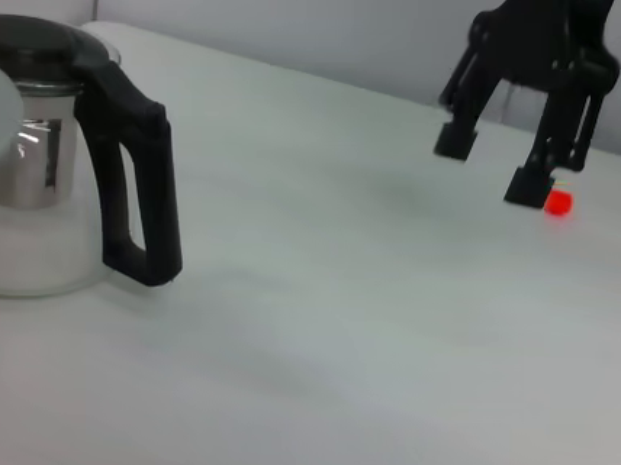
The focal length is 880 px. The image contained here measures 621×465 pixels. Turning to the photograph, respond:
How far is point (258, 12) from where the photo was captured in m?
0.778

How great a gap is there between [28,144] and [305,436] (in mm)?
184

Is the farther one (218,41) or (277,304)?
(218,41)

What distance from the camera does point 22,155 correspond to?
407 millimetres

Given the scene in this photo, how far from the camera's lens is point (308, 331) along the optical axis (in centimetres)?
45.3

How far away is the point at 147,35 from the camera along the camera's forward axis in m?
0.779

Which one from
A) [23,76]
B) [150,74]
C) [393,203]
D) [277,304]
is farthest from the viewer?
[150,74]

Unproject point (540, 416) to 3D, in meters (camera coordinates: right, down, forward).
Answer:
(0.110, 0.089, 0.434)

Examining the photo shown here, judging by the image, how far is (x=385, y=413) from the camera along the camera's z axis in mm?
411

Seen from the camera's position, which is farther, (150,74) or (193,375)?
(150,74)

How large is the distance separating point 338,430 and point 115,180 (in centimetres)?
15.5

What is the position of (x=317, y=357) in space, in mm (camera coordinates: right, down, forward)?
(3, 62, 435)

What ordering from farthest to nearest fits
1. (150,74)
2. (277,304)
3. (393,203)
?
(150,74)
(393,203)
(277,304)

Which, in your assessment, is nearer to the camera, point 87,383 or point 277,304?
point 87,383

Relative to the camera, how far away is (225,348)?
0.427 m

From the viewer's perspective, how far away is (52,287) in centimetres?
43.5

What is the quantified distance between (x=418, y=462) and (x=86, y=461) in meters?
0.142

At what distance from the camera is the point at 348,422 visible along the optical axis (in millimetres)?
401

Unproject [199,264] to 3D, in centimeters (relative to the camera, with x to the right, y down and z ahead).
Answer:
(-6.1, 1.8, 48.4)

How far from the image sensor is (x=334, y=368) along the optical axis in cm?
43.0

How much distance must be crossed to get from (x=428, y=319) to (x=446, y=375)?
47mm

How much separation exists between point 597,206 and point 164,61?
359 millimetres

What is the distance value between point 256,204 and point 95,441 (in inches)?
9.02
